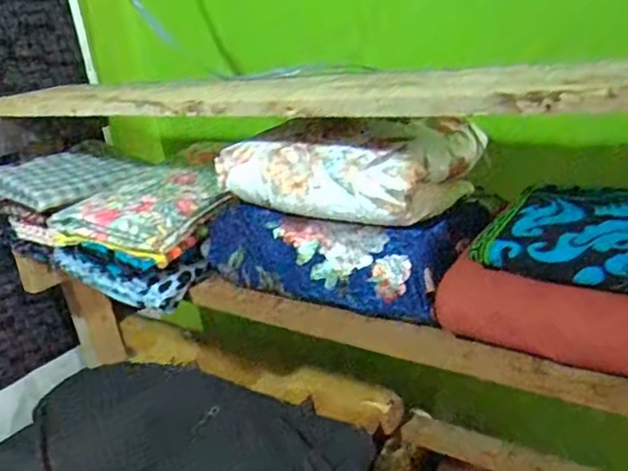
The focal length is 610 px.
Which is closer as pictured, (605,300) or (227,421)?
(605,300)

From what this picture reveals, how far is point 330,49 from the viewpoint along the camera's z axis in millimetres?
949

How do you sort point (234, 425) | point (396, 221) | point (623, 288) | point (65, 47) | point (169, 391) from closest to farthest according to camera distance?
1. point (623, 288)
2. point (396, 221)
3. point (234, 425)
4. point (169, 391)
5. point (65, 47)

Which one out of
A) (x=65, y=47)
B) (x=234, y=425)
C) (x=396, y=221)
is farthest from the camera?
(x=65, y=47)

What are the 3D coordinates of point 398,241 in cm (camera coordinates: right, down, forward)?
(8.0, 0.6, 57.7)

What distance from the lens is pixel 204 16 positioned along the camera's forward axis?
1042mm

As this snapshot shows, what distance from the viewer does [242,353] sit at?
947 mm

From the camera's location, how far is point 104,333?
1.055 meters

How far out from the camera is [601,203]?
52.7 cm

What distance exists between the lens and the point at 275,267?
63.9 cm

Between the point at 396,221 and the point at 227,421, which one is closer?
the point at 396,221

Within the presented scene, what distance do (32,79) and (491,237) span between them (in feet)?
2.609

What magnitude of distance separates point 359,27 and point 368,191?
0.420 m

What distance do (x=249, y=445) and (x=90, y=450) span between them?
0.211 meters

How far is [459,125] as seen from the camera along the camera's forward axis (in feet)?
2.162

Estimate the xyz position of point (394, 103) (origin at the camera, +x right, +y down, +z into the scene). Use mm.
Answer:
(64, -104, 482)

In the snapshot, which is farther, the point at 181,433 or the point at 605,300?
the point at 181,433

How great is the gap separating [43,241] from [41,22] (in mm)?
379

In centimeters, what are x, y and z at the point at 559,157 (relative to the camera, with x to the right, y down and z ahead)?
(36.7, -11.7, 91.2)

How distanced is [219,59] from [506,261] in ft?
2.386

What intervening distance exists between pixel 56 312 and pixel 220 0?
0.597 m

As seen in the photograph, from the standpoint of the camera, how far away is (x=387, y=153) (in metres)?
0.564

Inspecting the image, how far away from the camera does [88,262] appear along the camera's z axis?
28.91 inches
